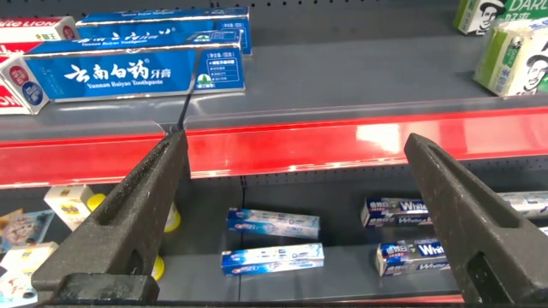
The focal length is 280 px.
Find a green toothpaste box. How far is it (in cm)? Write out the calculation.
Location: (512, 68)
Endpoints: (511, 21), (511, 95)
Apparent span = 95 - 21 = 74 px
Actual span ≈ 5.8 cm
Depth = focal length × actual span / apparent span = 280 × 5.8 / 74 = 21.9 cm
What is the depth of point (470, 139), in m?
0.233
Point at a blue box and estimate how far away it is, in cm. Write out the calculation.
Location: (149, 65)
Endpoints: (33, 73), (241, 59)
Apparent span = √((241 - 33)² + (73 - 59)²) = 208 px
Actual span ≈ 18.2 cm
Depth = focal length × actual span / apparent span = 280 × 18.2 / 208 = 24.5 cm
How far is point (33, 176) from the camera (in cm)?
23.7
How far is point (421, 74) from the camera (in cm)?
27.5
